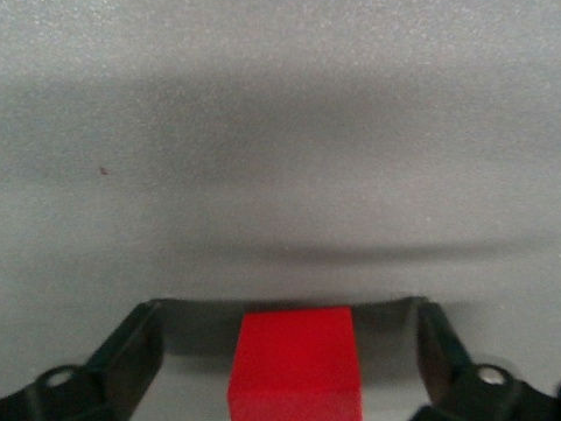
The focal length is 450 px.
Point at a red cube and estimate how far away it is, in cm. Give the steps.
Pixel: (295, 384)
Opposite edges: (231, 378), (358, 373)
Size in pixels = sqrt((358 - 231)^2 + (378 - 373)^2) = 127 px
Actual size ≈ 3.4 cm
Distance from the camera = focal length * actual size / size in pixels = 450 * 3.4 / 127 = 12.0 cm
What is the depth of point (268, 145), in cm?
13.2
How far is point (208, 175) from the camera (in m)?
0.134
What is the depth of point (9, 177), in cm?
13.3
